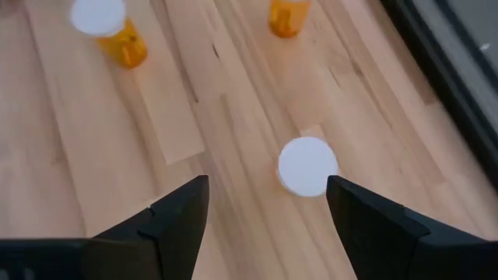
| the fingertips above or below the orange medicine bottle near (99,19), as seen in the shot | Below. |
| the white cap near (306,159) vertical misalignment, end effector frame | Down: 2.4 cm. |
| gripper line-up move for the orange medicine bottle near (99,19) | Left: 14.0 cm and up: 8.0 cm. |
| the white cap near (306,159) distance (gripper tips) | 9.0 cm. |
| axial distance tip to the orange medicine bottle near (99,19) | 14.6 cm. |
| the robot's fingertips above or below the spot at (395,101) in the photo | Below. |
